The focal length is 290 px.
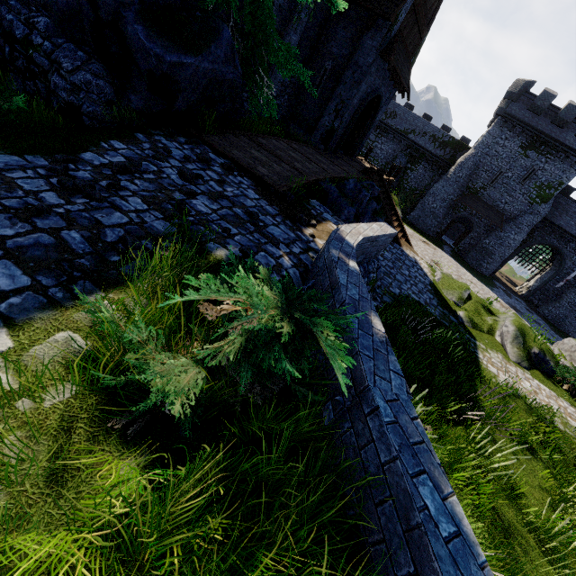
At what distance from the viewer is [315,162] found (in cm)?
1201

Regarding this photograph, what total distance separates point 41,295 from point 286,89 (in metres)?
15.9

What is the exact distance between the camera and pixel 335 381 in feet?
9.71

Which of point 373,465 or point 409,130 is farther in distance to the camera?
point 409,130

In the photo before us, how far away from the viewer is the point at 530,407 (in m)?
9.16

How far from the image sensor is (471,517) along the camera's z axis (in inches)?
199

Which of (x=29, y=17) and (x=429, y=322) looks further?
(x=429, y=322)

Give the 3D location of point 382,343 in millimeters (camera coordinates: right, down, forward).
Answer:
(999, 588, 3061)

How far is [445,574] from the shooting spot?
1.60 m

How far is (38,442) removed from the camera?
1678 millimetres

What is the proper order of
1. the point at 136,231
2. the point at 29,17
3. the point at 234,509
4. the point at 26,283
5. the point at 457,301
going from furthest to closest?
the point at 457,301, the point at 29,17, the point at 136,231, the point at 26,283, the point at 234,509

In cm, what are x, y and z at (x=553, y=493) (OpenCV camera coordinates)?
(610, 472, 661)

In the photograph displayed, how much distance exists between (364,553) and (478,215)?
4089 centimetres

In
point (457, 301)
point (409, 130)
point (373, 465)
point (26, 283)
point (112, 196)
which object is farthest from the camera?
point (409, 130)

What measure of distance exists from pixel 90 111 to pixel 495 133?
39472mm

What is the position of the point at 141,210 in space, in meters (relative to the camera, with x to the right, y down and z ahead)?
(-1.98, -1.05, 3.90)

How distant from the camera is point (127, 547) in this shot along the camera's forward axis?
1.55 meters

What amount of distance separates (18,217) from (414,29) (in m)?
19.9

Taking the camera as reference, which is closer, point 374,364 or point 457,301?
point 374,364

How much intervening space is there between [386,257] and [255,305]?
13.4 metres

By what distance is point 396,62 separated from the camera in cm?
1426

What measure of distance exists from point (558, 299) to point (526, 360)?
33.1 meters

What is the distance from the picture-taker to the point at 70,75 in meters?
5.84
